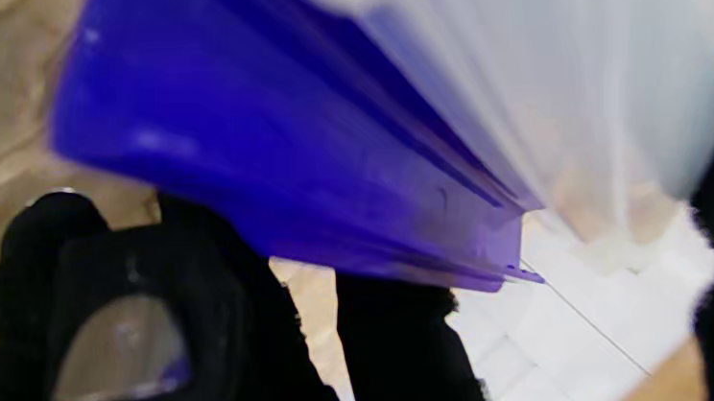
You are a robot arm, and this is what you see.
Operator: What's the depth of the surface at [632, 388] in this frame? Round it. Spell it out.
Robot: Thirty-eight centimetres
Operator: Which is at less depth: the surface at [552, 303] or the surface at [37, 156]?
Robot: The surface at [37, 156]
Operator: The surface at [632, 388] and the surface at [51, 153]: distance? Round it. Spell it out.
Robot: Thirty-nine centimetres
